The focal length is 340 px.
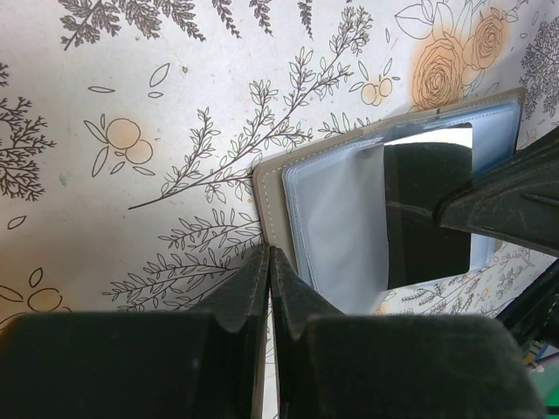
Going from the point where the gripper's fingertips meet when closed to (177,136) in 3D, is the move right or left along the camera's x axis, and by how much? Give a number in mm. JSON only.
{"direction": "left", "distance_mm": 31}

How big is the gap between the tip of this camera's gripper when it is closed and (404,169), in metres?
0.076

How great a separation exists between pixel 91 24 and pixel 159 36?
0.062 ft

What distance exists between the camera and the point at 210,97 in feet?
0.390

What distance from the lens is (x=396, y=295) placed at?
21.7 cm

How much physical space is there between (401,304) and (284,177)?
0.137 m

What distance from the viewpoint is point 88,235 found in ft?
0.371

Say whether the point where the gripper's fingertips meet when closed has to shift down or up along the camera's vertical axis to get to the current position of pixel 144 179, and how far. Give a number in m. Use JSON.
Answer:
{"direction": "up", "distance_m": 0.029}

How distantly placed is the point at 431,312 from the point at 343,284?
116mm

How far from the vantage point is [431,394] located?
2.9cm

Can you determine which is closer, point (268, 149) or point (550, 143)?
point (268, 149)

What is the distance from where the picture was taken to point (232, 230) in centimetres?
14.1

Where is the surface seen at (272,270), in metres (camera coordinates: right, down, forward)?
(0.000, 0.019, 0.113)

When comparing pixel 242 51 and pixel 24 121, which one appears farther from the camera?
pixel 242 51

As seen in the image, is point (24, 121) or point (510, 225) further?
point (510, 225)

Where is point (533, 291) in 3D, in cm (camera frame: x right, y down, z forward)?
(25.9, 7.9, 33.6)

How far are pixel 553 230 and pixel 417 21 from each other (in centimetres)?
11.7

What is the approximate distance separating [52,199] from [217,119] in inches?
2.32

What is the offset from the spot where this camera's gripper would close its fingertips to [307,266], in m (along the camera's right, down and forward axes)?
(0.018, 0.006, 0.006)

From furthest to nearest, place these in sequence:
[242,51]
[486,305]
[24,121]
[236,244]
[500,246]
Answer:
[486,305]
[500,246]
[236,244]
[242,51]
[24,121]

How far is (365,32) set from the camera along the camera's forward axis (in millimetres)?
142

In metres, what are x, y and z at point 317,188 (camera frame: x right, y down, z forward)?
(0.019, -0.010, 0.147)

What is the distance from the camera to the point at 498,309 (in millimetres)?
308

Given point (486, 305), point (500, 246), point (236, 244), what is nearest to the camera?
point (236, 244)

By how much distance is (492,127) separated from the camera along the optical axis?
0.541ft

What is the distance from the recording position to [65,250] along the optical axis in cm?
11.1

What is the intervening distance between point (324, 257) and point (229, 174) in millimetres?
61
